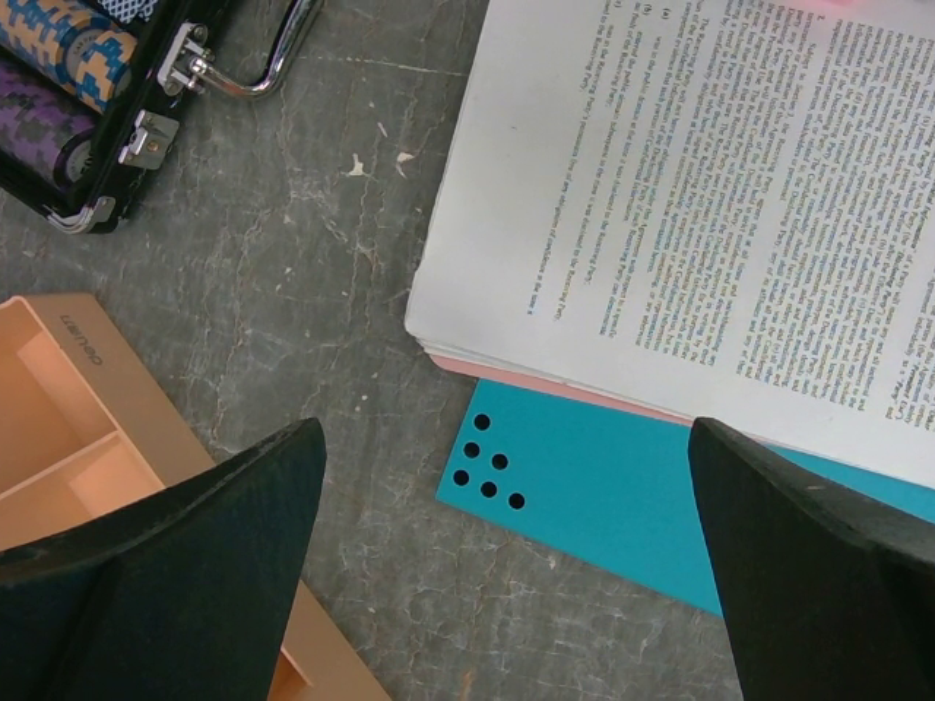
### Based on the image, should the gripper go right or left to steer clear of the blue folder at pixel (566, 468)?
Left.

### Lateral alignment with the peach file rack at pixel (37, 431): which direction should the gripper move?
Left.

